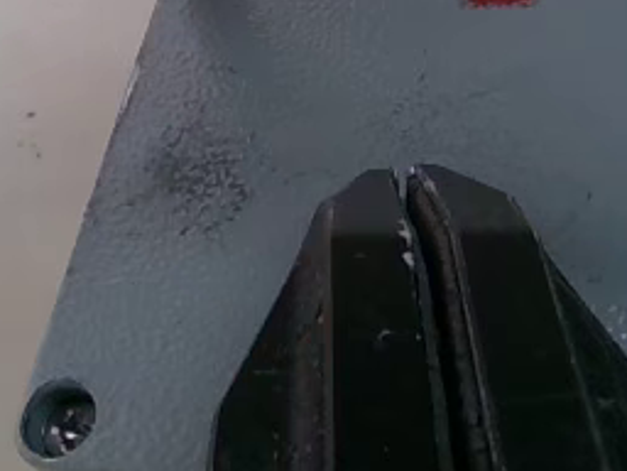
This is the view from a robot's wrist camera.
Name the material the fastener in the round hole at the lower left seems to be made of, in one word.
Metal
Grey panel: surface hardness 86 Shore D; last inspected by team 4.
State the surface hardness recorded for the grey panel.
86 Shore D
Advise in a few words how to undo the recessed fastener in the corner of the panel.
Use a matching driver, straight on
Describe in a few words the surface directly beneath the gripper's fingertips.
A scuffed, textured grey panel
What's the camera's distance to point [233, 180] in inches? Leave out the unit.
4.3
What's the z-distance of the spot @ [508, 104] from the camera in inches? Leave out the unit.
4.3
